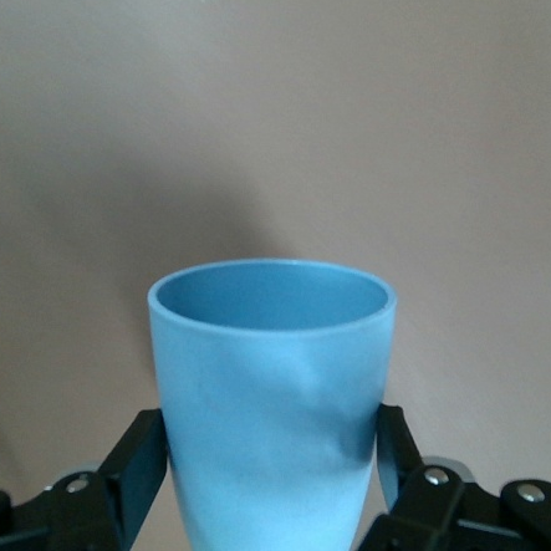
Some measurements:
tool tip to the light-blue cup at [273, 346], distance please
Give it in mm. From the fingertips, the distance to the light-blue cup at [273, 346] comes to 58 mm.
